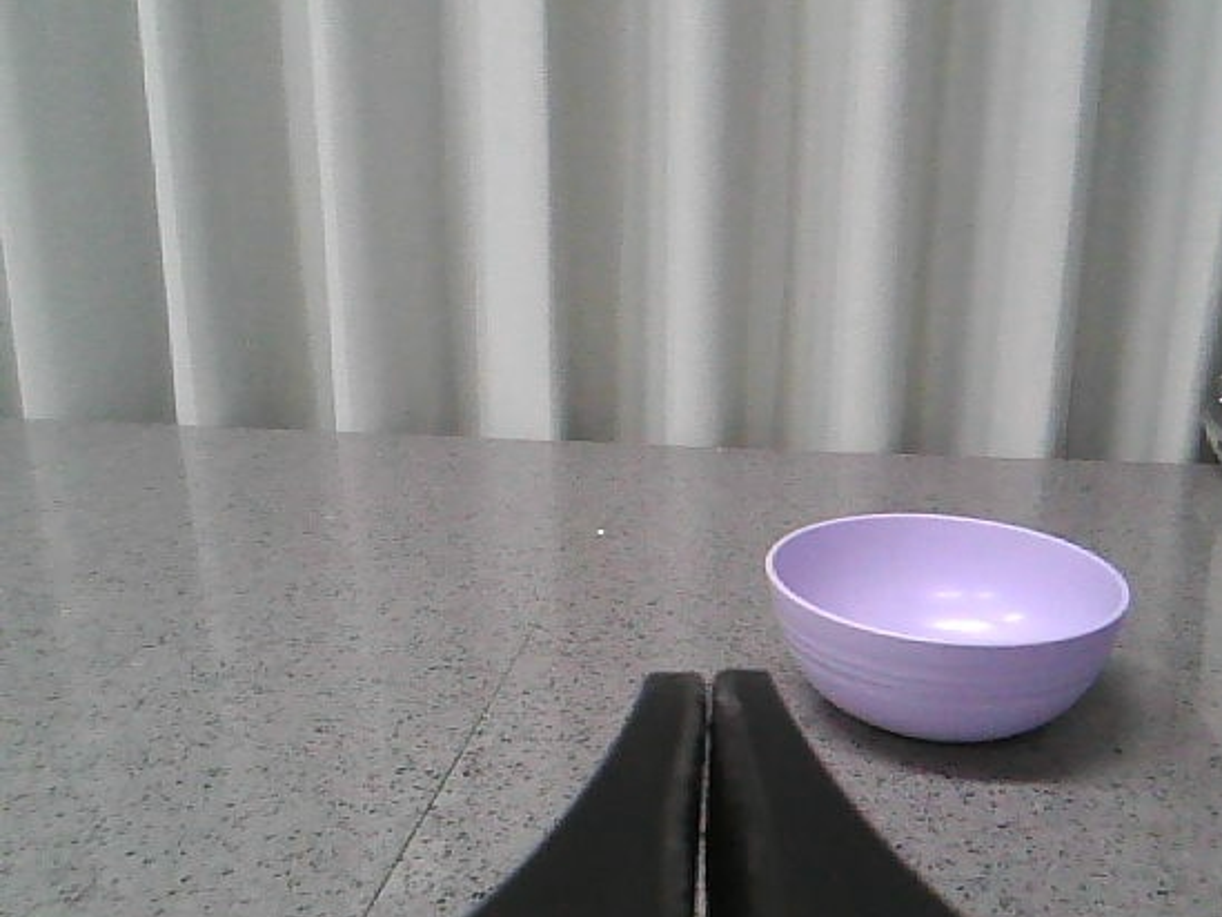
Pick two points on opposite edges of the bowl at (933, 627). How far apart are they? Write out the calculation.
True span ≈ 11.6 cm
Opposite edges: (782, 627), (1118, 627)
Apparent span = 1118 - 782 = 336 px
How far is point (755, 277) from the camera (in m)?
0.818
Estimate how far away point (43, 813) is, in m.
0.364
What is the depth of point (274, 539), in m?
0.620
